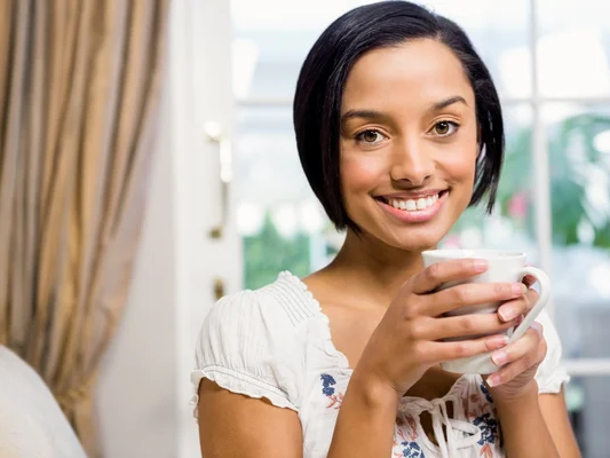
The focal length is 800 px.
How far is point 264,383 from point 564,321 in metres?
1.43

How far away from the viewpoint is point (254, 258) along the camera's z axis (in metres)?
2.18

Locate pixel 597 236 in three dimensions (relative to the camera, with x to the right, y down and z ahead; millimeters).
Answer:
(807, 21, 2193)

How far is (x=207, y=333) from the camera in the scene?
102 cm

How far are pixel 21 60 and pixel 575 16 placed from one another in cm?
146

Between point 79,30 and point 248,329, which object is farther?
point 79,30

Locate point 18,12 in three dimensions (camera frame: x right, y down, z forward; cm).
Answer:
(-70, -53, 195)

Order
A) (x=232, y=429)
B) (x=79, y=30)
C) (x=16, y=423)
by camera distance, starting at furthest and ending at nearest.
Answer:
(x=79, y=30), (x=16, y=423), (x=232, y=429)

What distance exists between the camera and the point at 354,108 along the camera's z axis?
0.95m

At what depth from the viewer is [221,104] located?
2.15 m

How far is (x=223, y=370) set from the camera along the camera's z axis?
97cm

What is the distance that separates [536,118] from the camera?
7.05ft

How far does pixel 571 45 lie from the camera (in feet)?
7.15

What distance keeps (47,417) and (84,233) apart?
0.67 meters

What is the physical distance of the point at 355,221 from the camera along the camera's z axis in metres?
0.99

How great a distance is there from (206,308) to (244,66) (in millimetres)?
663

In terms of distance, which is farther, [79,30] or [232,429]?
[79,30]

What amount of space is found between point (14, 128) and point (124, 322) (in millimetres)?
543

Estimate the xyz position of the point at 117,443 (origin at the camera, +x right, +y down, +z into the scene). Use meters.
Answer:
(-0.47, 0.54, 2.02)

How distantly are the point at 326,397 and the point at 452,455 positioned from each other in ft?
0.55

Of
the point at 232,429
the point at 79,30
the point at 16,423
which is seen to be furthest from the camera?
the point at 79,30

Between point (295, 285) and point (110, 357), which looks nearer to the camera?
point (295, 285)

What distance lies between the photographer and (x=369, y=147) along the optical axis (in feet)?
3.13
